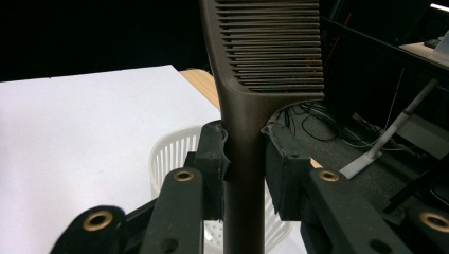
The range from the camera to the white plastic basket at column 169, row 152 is 9 inches.
